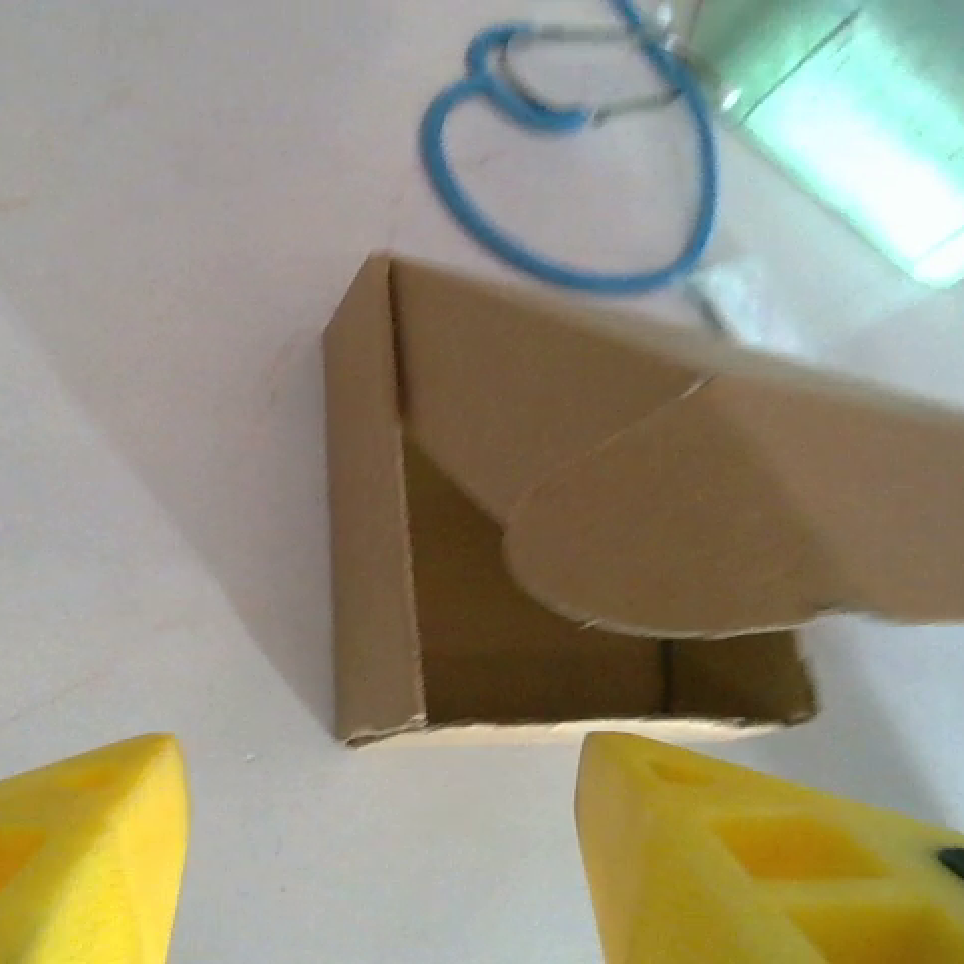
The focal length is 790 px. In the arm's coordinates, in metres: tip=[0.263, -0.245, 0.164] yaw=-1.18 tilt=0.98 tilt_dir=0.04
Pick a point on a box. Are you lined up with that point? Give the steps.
Box: at (597, 507)
Where the gripper would land if lowered vertically: (137, 822)
Offset right in the image ≈ 0.045 m
Offset up in the image ≈ 0.045 m
Image right, in the arm's axes = (cos(yaw), sin(yaw)) = (cos(-1.18), sin(-1.18)) = (0.381, -0.925)
Image up, in the arm's axes = (-sin(yaw), cos(yaw)) = (0.925, 0.381)
Move = offset right × image right + offset up × image up = 0.045 × (0.381, -0.925) + 0.045 × (0.925, 0.381) = (0.059, -0.024) m
Target = tip + move = (0.263, -0.245) + (0.059, -0.024) = (0.322, -0.269) m
Length of the move = √(0.059² + (-0.024)²) = 0.064 m
Lined up (within 0.02 m)? 0.064 ≥ 0.02, so no
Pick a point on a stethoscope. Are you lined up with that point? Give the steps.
Stethoscope: at (491, 79)
Where the gripper would land if lowered vertically: (137, 822)
Offset right in the image ≈ 0.132 m
Offset up in the image ≈ 0.348 m
Image right, in the arm's axes = (cos(yaw), sin(yaw)) = (cos(-1.18), sin(-1.18)) = (0.381, -0.925)
Image up, in the arm's axes = (-sin(yaw), cos(yaw)) = (0.925, 0.381)
Move = offset right × image right + offset up × image up = 0.132 × (0.381, -0.925) + 0.348 × (0.925, 0.381) = (0.372, 0.010) m
Target = tip + move = (0.263, -0.245) + (0.372, 0.010) = (0.635, -0.235) m
Length of the move = √(0.372² + 0.010²) = 0.372 m
Lined up (within 0.02 m)? 0.372 ≥ 0.02, so no
